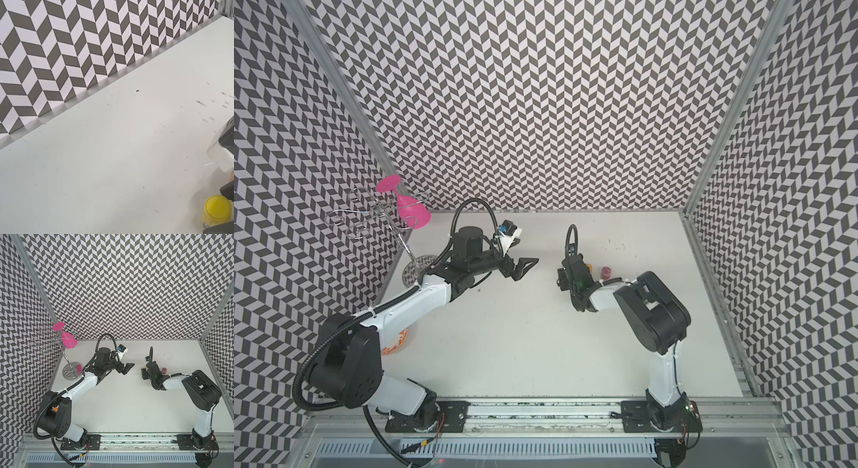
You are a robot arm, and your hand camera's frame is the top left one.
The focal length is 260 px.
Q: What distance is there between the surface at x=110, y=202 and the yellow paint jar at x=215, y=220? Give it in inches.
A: Around 5.6 inches.
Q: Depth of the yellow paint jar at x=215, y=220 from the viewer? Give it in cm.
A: Around 28.7 centimeters.
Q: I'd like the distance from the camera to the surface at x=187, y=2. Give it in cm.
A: Around 60.5 centimeters.
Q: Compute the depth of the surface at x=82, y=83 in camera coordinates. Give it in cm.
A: Around 52.3 centimeters.
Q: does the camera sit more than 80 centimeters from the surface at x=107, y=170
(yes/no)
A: No.
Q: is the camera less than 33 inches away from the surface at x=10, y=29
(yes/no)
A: Yes.
